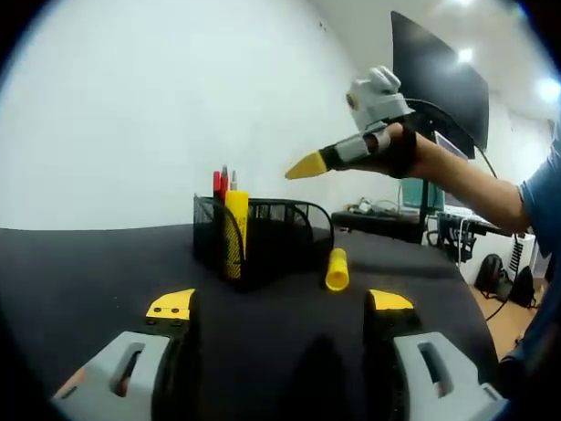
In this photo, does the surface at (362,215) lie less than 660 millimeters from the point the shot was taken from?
No.
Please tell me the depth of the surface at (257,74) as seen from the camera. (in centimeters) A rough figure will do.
About 67 centimeters.
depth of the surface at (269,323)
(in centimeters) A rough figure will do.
About 15 centimeters.
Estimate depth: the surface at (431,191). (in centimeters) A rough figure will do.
About 80 centimeters.
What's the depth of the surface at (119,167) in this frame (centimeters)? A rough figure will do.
About 36 centimeters.
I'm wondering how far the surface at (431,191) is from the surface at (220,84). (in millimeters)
About 1105 millimeters.
